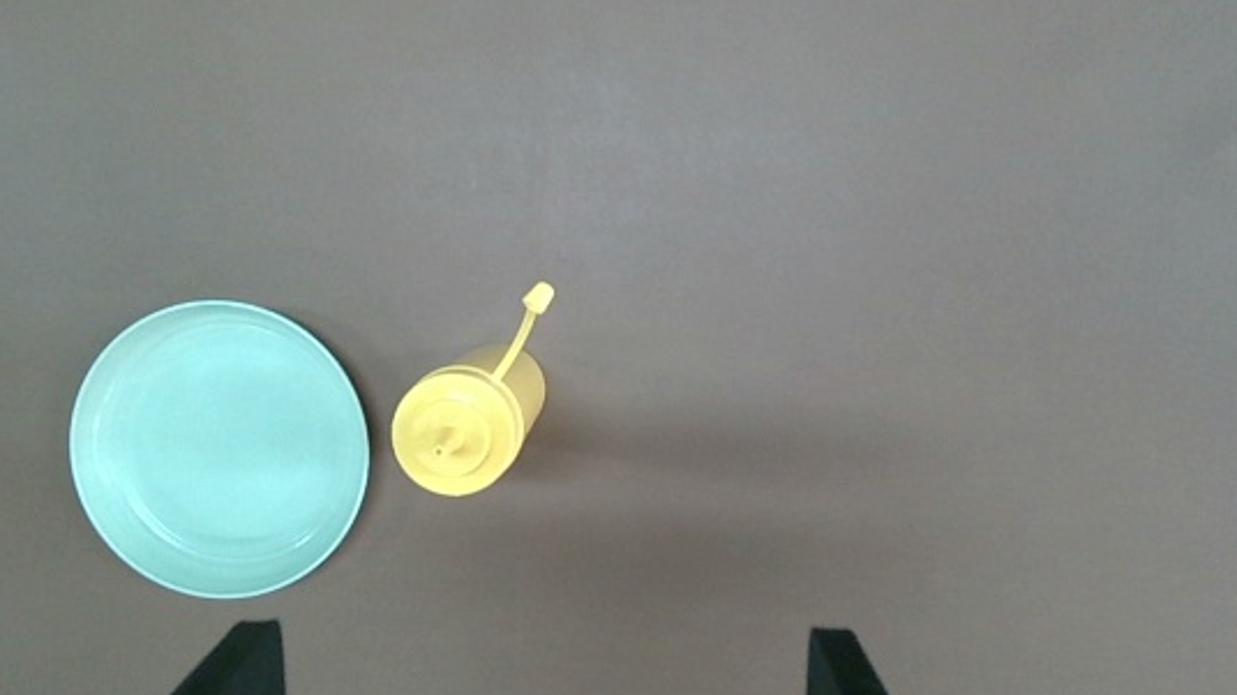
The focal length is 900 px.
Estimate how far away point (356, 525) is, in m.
0.611
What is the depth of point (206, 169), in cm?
59.5
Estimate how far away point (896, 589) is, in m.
0.608
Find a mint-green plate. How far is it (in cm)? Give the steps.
Location: (220, 449)
Edges: (70, 449), (368, 449)
Apparent size = 368 - 70 = 298 px
True size ≈ 19.5 cm
Depth = focal length * true size / apparent size = 900 * 19.5 / 298 = 58.9 cm
